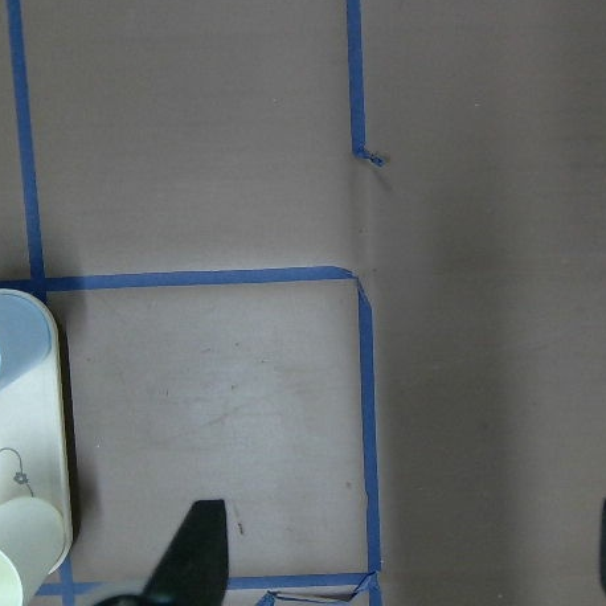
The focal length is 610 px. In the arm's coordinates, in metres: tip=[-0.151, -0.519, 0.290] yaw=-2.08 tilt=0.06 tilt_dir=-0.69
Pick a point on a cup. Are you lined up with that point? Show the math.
Cup: pixel (3, 553)
Going straight down, the gripper lands at: (388, 345)
Offset right in the picture ≈ -0.249 m
Offset up in the picture ≈ -0.118 m
Picture right, in the arm's axes = (cos(yaw), sin(yaw)) = (cos(-2.08), sin(-2.08)) = (-0.487, -0.873)
Picture up, in the arm's axes = (-sin(yaw), cos(yaw)) = (0.873, -0.487)
Move = offset right × picture right + offset up × picture up = -0.249 × (-0.487, -0.873) + (-0.118) × (0.873, -0.487) = (0.018, 0.275) m
New position = tip + move = (-0.151, -0.519) + (0.018, 0.275) = (-0.133, -0.244) m
Length of the move = √(0.018² + 0.275²) = 0.276 m
Lined up (within 0.02 m)? 0.276 ≥ 0.02, so no
